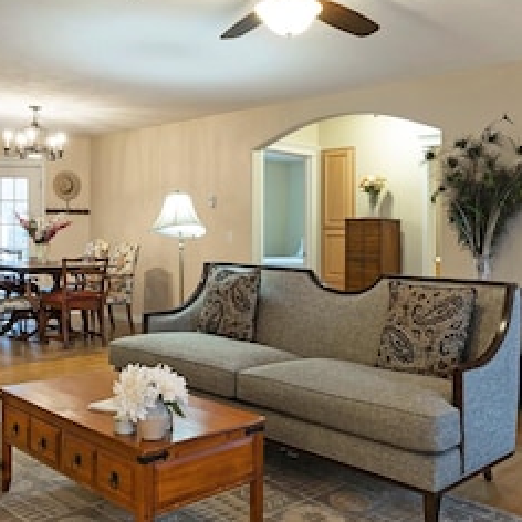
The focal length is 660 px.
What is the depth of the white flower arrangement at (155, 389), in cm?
237.1
